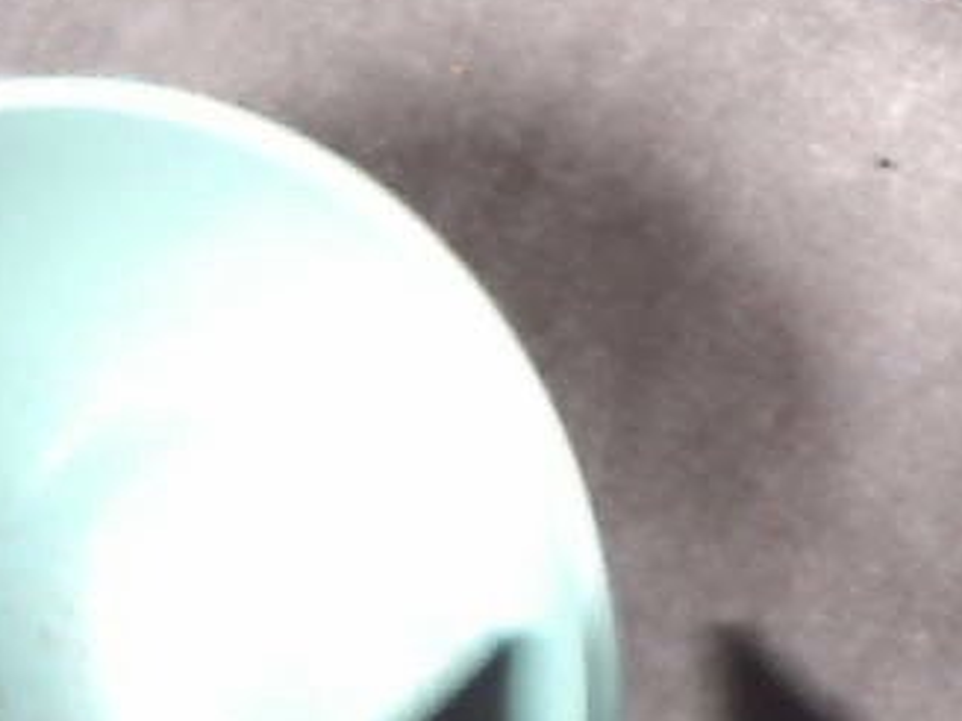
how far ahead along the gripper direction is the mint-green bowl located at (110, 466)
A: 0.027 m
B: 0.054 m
B
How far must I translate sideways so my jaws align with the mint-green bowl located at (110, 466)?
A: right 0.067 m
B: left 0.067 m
B
